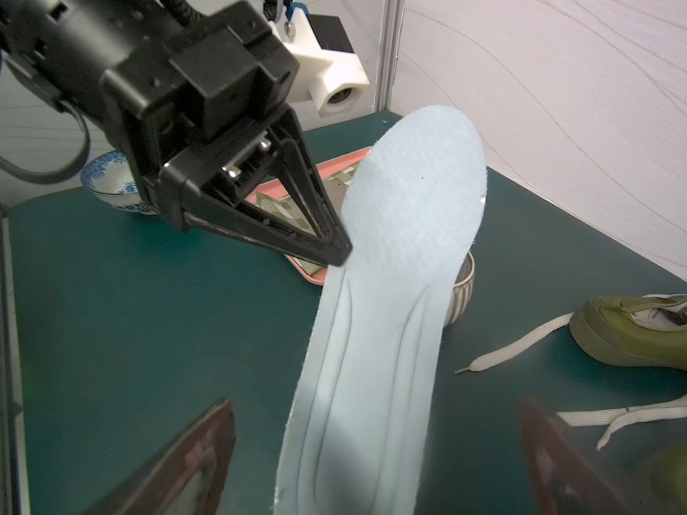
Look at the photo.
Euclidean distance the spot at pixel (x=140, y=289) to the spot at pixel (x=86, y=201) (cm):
21
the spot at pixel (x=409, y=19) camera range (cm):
67
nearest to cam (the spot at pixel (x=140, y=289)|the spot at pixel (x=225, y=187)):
spot at pixel (x=225, y=187)
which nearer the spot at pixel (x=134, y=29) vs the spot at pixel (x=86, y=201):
spot at pixel (x=134, y=29)
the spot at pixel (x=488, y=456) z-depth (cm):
26
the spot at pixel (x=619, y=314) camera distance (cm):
30
